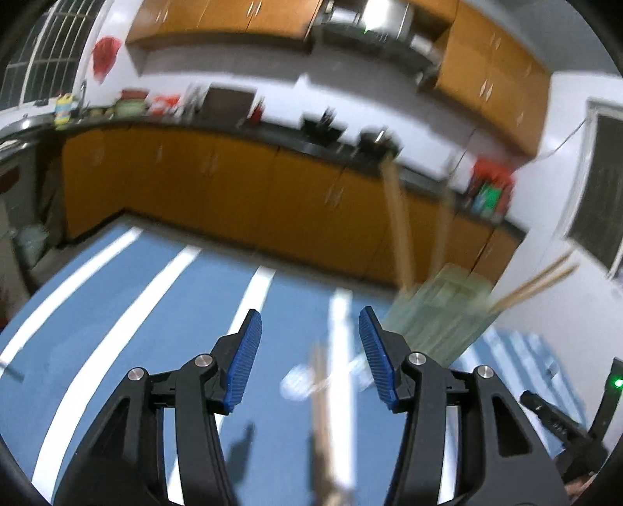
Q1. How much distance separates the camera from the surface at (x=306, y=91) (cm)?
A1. 153.3

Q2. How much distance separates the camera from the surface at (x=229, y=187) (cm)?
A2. 135.6

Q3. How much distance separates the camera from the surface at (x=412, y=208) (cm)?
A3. 135.2

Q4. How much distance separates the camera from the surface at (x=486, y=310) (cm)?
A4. 21.6

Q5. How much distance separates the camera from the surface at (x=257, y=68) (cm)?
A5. 144.6

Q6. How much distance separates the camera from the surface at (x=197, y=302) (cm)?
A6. 29.3

